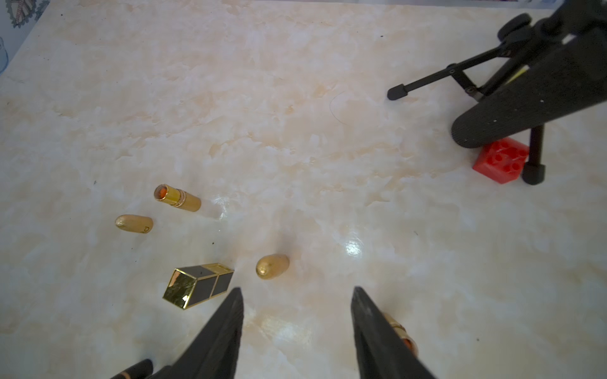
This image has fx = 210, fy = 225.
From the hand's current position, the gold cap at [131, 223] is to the left.
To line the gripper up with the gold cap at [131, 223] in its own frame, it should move 189 mm left and 59 mm down.
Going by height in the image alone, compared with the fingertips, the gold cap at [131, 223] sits higher.
